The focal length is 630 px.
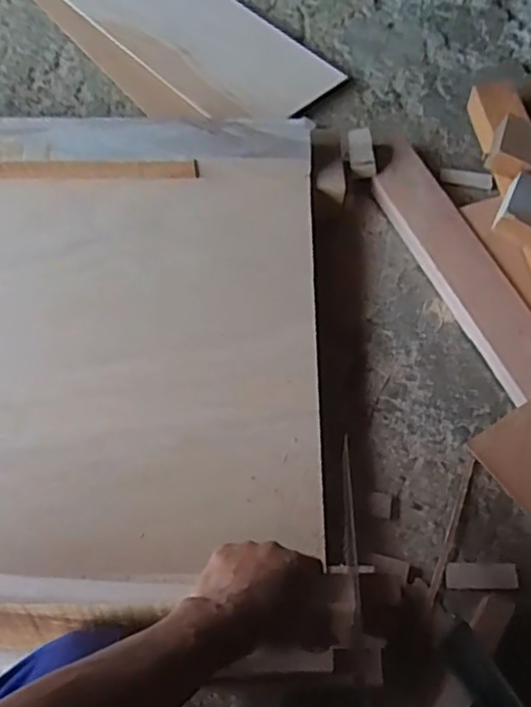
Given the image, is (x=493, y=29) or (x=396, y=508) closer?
(x=396, y=508)

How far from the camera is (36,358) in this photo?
80.5 cm

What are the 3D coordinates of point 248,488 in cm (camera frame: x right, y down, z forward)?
(-1.9, 15.2, 68.6)

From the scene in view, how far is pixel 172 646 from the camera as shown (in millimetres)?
390

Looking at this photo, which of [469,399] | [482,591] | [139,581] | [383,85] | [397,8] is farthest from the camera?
[397,8]

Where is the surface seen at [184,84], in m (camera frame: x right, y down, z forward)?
(-0.129, -0.420, 1.120)

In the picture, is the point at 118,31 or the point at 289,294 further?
the point at 118,31

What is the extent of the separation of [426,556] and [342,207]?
51.2 cm

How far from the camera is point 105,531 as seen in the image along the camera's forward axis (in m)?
0.661

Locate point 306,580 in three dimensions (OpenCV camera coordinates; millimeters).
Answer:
(34, 189, 497)

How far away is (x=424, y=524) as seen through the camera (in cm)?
71.1

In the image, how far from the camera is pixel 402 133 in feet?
3.531

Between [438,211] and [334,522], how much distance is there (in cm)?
49.1

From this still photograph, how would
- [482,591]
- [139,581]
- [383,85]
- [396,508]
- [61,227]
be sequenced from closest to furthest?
[139,581], [482,591], [396,508], [61,227], [383,85]

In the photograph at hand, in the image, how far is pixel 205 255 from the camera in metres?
0.876

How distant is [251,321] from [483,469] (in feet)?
1.129

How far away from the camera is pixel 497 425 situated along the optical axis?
74.0 centimetres

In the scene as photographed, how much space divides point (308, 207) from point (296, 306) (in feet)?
0.479

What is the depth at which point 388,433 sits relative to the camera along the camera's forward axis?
77.8cm

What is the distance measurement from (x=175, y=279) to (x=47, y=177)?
228 millimetres

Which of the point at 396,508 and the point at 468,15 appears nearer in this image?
the point at 396,508

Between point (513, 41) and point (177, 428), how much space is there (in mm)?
948

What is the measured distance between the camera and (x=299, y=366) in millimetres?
782
